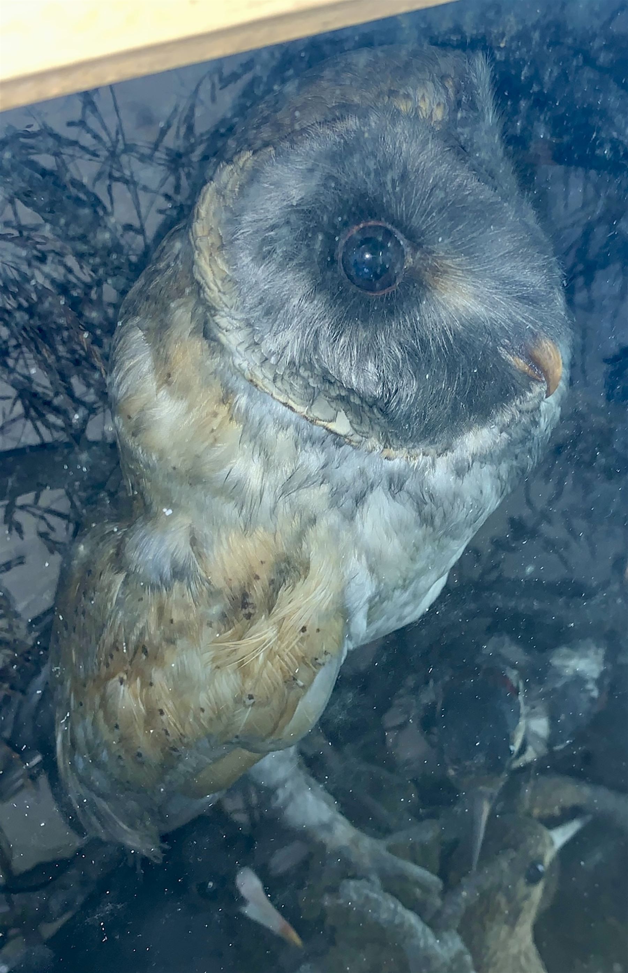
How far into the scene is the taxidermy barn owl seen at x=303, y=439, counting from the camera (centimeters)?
About 23.1 cm.
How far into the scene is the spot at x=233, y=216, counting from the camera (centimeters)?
About 20.5 cm.
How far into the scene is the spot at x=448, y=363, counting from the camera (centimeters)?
About 21.7 cm.
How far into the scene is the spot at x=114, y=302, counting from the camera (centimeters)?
About 26.6 cm.
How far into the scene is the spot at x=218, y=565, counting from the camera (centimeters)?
About 24.0 cm.
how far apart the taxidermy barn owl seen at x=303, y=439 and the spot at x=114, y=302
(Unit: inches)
About 3.3 in.
